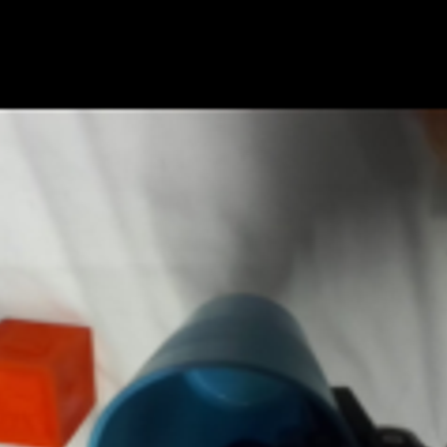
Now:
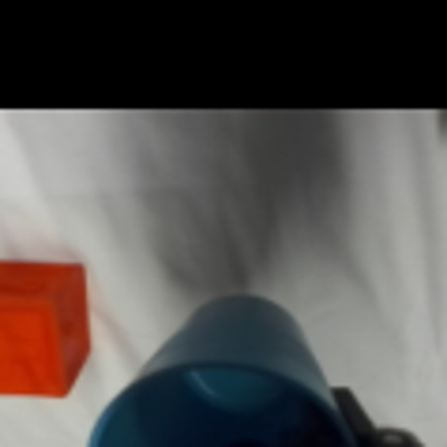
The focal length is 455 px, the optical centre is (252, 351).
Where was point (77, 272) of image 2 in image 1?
[85, 334]
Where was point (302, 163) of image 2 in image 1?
[297, 247]
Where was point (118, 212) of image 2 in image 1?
[124, 282]
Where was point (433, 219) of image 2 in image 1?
[430, 306]
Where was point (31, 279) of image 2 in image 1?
[41, 341]
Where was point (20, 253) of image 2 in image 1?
[37, 313]
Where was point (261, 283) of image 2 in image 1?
hidden
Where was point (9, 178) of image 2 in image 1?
[31, 249]
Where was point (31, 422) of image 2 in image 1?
out of view
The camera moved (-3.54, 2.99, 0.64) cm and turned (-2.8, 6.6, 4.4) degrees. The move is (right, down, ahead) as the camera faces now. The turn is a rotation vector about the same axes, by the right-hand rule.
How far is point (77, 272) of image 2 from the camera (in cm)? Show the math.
In image 1: (85, 334)
Lens distortion: small
Corrected for the turn = (85, 334) rotated by (2.8, -6.6, -4.4) degrees = (20, 326)
Parallax in x = 20 - 77 = -57 px
Pixels from centre = 20 - 252 = -232 px
Depth = (focal length × move right - pixels from centre × move ahead) / parallax = (455 × (-3.54) - (-232) × 0.64) / (-57) = (-1610.7 - (-148.48)) / (-57) = -1462.22 / (-57) = 25.7 cm
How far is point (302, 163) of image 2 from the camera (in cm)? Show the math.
In image 1: (297, 247)
Lens distortion: small
Corrected for the turn = (297, 247) rotated by (2.8, -6.6, -4.4) degrees = (236, 223)
Parallax in x = 236 - 302 = -66 px
Pixels from centre = 236 - 252 = -16 px
Depth = (focal length × move right - pixels from centre × move ahead) / parallax = (455 × (-3.54) - (-16) × 0.64) / (-66) = (-1610.7 - (-10.24)) / (-66) = -1600.46 / (-66) = 24.2 cm
